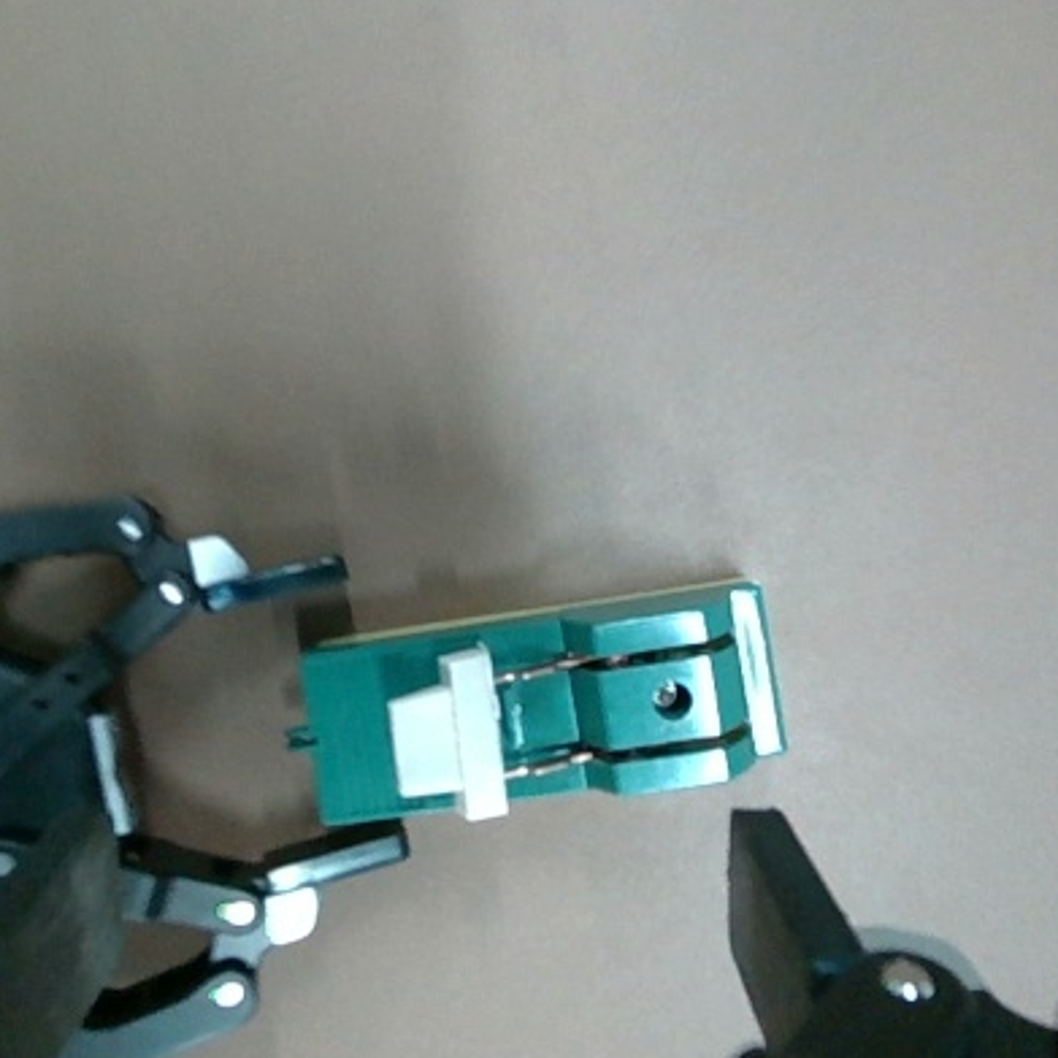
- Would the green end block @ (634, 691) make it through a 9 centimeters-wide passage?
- yes
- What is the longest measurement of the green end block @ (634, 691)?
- My estimate is 121 millimeters.
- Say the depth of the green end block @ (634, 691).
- About 242 millimeters.
